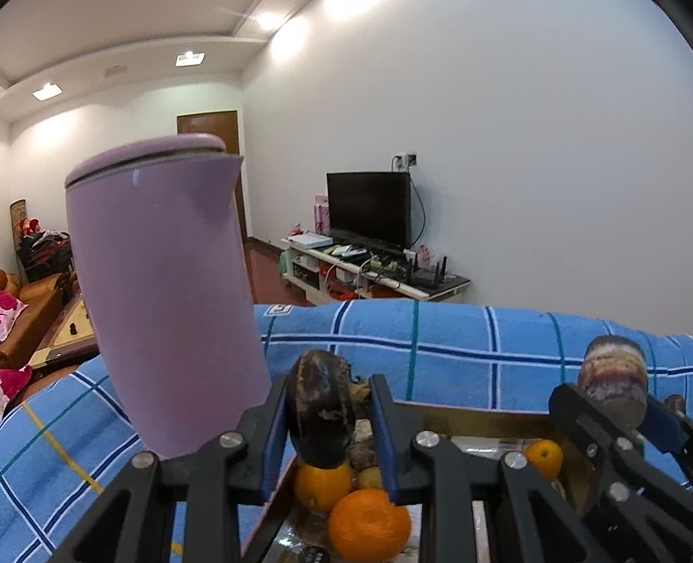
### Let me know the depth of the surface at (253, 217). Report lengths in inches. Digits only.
158.9

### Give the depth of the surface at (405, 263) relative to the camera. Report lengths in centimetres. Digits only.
157.5

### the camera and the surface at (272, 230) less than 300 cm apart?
No.

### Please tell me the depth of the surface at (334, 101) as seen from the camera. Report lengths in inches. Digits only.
81.2

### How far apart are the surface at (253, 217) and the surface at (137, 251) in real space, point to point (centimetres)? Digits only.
418.9

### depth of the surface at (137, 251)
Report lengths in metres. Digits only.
0.127

